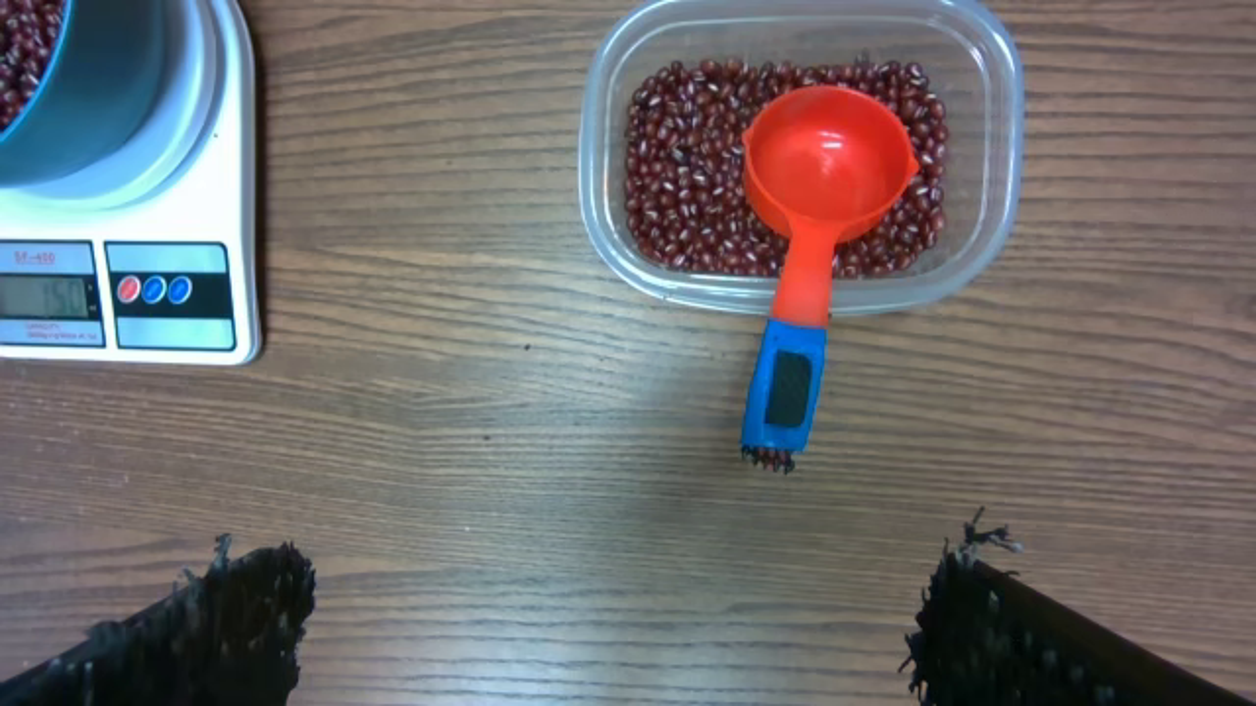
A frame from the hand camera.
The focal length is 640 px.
Question: Edge to edge, how wide is the blue handle, in mm? Digits only.
Answer: 24

Question: how long the blue handle in real life
[mm] Digits only.
Answer: 43

Question: Guess how far the scale is from the lens. [mm] Digits only.
Answer: 322

Question: For this photo, is the orange-red scoop or the blue handle closer to the camera?
Answer: blue handle

Question: How far off is the orange-red scoop @ [831, 163] from the scale @ [128, 285], in mm? Digits only.
Answer: 348

